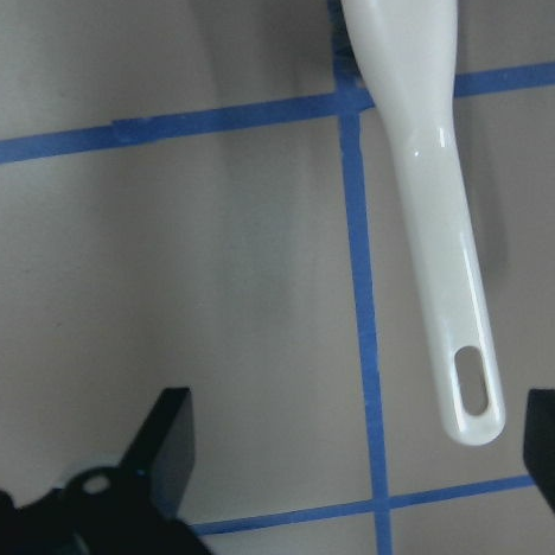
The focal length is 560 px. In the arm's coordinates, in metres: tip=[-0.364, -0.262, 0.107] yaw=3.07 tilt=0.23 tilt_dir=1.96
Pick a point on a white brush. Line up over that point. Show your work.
White brush: at (401, 26)
Where the gripper would land: (319, 245)
Error right in the picture: about 0.023 m
Error up in the picture: about 0.098 m
Picture right, in the arm's axes = (cos(yaw), sin(yaw)) = (cos(3.07), sin(3.07)) = (-0.997, 0.072)
Picture up, in the arm's axes = (-sin(yaw), cos(yaw)) = (-0.072, -0.997)
Move = error right * picture right + error up * picture up = 0.023 * (-0.997, 0.072) + 0.098 * (-0.072, -0.997) = (-0.030, -0.096) m
New position = tip + move = (-0.364, -0.262) + (-0.030, -0.096) = (-0.394, -0.358) m
Length of the move = sqrt((-0.030)^2 + (-0.096)^2) = 0.101 m
Already lined up (within 0.02 m)? 0.101 >= 0.02, so no
